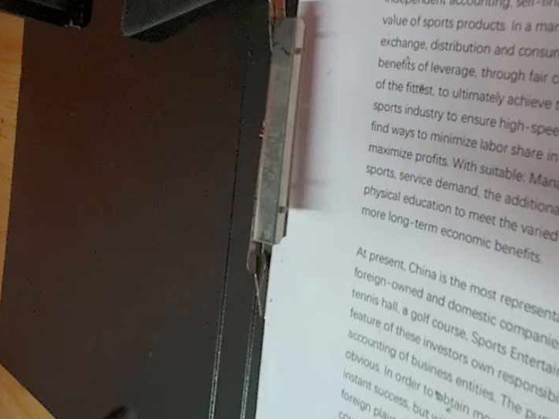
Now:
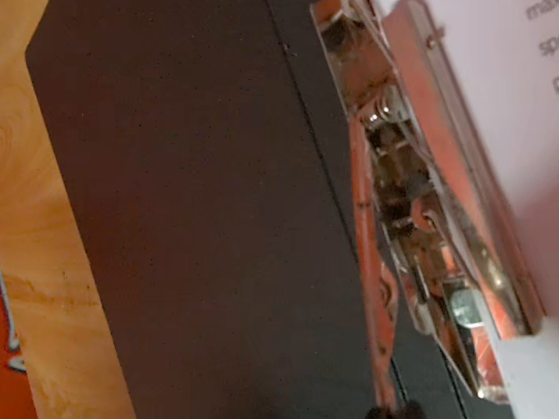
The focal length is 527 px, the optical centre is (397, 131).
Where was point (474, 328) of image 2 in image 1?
[282, 247]
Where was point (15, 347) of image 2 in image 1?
out of view
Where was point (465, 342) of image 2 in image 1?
[274, 254]
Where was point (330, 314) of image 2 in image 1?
[200, 212]
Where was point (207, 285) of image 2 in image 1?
[116, 161]
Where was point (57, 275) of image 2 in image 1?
out of view
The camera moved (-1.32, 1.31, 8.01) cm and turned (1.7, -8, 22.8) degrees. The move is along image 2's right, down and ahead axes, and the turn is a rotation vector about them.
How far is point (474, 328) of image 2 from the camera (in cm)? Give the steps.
Same point in image 1: (282, 247)
Lens distortion: small, but non-square pixels can throw off triangulation
Depth by eye ≈ 11.9 cm
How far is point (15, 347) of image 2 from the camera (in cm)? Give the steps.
Same point in image 1: out of view, so can't triangulate
Depth by eye ≈ 55.4 cm
